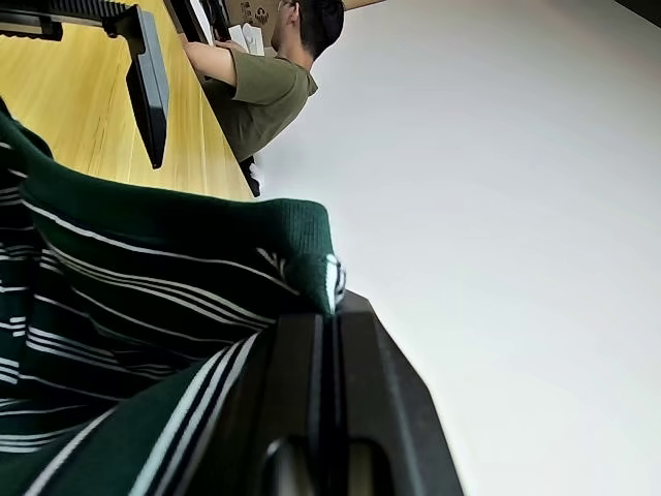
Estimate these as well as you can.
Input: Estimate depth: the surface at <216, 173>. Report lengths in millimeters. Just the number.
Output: 754
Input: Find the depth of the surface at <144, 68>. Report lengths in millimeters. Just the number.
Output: 176
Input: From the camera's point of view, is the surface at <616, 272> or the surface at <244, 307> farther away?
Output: surface at <616, 272>
